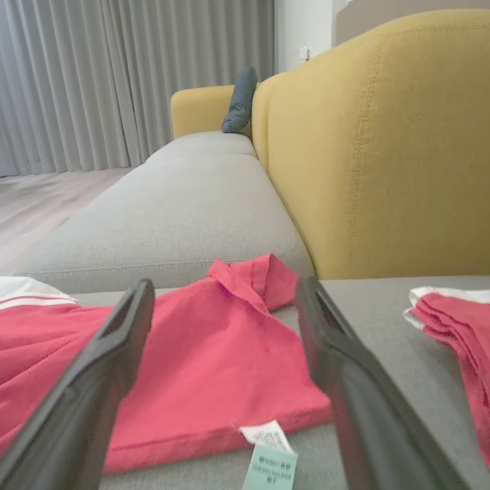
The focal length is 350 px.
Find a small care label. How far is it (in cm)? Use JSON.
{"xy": [272, 466], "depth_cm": 18.3}
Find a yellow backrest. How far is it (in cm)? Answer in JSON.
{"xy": [418, 116], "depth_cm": 44.2}
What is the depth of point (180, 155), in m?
1.63
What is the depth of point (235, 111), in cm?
233.0
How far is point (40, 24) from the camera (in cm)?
324.2
